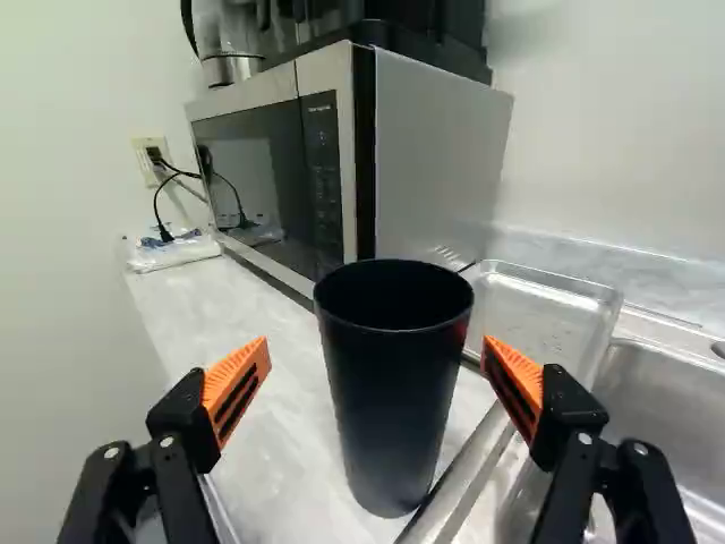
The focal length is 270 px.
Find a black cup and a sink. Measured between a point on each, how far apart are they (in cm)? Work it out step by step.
Black cup: pixel (391, 391), depth ≈ 13.0 cm
Sink: pixel (668, 421), depth ≈ 36.0 cm
Difference in the image plane ≈ 42.3 cm
Depth difference = 36.0 - 13.0 = 23.0 cm
Distance = √(difference in the image plane² + depth difference²) = √(42.3² + 23.0²) = 48.1 cm
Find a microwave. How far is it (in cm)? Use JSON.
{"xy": [442, 149], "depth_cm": 35.4}
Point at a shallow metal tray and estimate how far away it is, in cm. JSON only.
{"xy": [549, 312], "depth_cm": 45.0}
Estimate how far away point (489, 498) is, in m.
0.20
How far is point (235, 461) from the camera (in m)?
0.23
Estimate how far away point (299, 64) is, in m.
0.27
